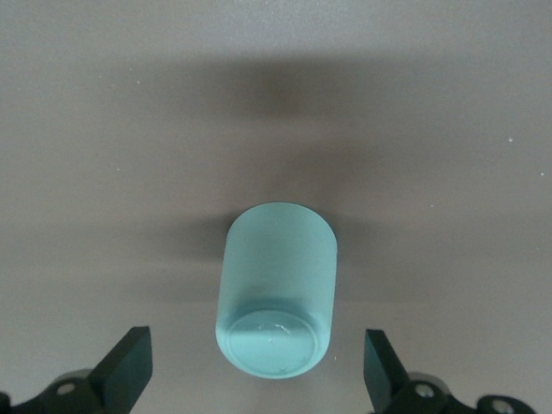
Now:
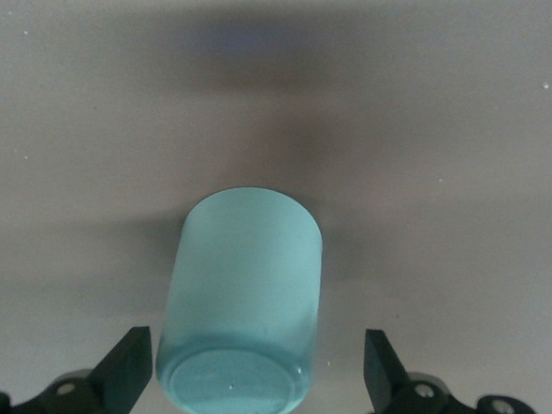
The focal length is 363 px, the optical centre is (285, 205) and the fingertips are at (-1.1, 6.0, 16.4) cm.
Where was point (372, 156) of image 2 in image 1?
[381, 180]
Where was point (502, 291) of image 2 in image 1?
[487, 298]
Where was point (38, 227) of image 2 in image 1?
[116, 226]
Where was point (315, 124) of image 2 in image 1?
[337, 153]
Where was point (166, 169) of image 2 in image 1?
[218, 185]
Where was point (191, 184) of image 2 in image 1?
[235, 198]
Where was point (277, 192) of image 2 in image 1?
[304, 207]
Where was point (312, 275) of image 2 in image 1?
[331, 271]
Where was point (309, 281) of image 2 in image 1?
[328, 274]
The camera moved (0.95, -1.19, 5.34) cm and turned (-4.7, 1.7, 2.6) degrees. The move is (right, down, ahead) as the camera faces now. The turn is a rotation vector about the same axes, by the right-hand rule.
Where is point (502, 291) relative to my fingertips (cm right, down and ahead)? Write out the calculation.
In image 1: (487, 298)
Lens distortion: small
With the camera's turn undone = (487, 298) rotated by (4.7, -1.7, -2.6) degrees = (473, 257)
Disparity in y = 257 - 291 = -34 px
Pixels from centre = 257 - 205 = 52 px
Depth = (focal length * move down - pixels from centre * move ahead) / disparity = (363 * (-1.19) - 52 * 5.34) / (-34) = (-431.97 - 277.68) / (-34) = -709.65 / (-34) = 20.9 cm
Right of the camera = (x - centre x) * depth / focal length = (502 - 285) * 20.9 / 363 = 12.5 cm
Down from the camera = (y - centre y) * depth / focal length = (291 - 205) * 20.9 / 363 = 5.0 cm
Offset = (right, down, depth) - fingertips = (12.5, 5.0, 20.9) - (-1.1, 6.0, 16.4) = (13.6, -1.0, 4.5) cm
Is that point where the fingertips would close? no
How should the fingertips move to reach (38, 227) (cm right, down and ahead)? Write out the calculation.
In image 1: (116, 226)
Lens distortion: small
With the camera's turn undone = (116, 226) rotated by (4.7, -1.7, -2.6) degrees = (104, 204)
Disparity in x = 104 - 38 = 66 px
Pixels from centre = 104 - 285 = -181 px
Depth = (focal length * move right - pixels from centre * move ahead) / disparity = (363 * 0.95 - (-181) * 5.34) / 66 = (344.85 - (-966.54)) / 66 = 1311.39 / 66 = 19.9 cm
Right of the camera = (x - centre x) * depth / focal length = (38 - 285) * 19.9 / 363 = -13.5 cm
Down from the camera = (y - centre y) * depth / focal length = (227 - 205) * 19.9 / 363 = 1.2 cm
Offset = (right, down, depth) - fingertips = (-13.5, 1.2, 19.9) - (-1.1, 6.0, 16.4) = (-12.4, -4.8, 3.5) cm
Is that point where the fingertips would close? no
